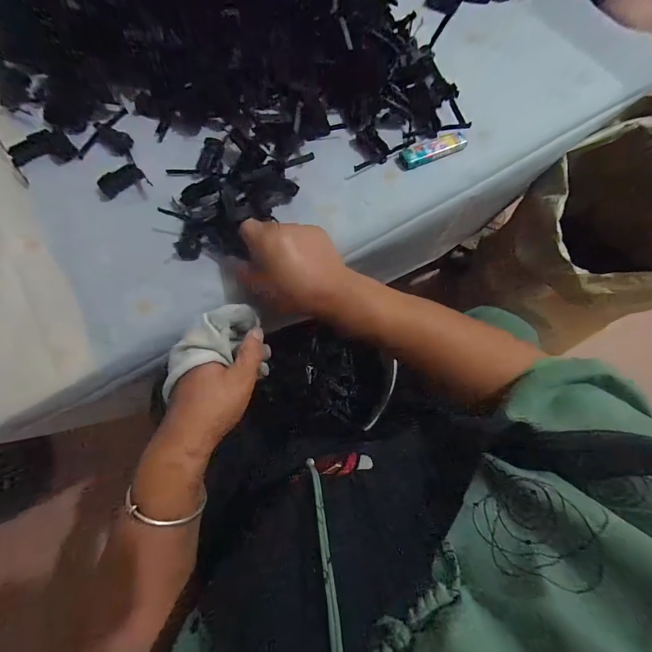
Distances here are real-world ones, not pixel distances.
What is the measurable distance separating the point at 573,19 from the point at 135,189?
24.70 inches

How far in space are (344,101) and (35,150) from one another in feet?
1.208

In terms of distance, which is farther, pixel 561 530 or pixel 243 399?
pixel 243 399

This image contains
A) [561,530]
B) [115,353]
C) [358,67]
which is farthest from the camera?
[358,67]

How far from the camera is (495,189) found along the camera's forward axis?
0.426 metres

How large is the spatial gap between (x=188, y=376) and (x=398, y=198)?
0.298 metres

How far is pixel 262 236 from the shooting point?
302 mm

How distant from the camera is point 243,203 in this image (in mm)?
364

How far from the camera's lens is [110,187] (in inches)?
14.86

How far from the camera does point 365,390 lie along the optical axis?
0.617 m

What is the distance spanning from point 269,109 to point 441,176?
0.753 feet

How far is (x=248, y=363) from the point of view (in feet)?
0.950

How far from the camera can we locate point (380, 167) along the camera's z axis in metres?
0.391

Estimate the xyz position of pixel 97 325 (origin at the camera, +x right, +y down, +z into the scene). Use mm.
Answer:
(-225, 0, 331)

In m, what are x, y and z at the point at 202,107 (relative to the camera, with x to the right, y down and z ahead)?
(-0.152, -0.269, 0.413)

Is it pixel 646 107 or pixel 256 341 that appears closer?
pixel 256 341

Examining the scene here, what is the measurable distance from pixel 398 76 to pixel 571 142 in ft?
0.794

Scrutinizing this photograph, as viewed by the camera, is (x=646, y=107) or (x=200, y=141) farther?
(x=646, y=107)

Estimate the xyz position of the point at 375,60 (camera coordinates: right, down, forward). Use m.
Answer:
(0.056, -0.299, 0.377)

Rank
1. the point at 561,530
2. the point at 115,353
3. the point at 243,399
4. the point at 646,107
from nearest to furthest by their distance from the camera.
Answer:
the point at 561,530 → the point at 243,399 → the point at 115,353 → the point at 646,107

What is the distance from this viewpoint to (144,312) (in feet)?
1.115

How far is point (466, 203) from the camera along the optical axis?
16.47 inches

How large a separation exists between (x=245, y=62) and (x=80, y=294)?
33.1 centimetres
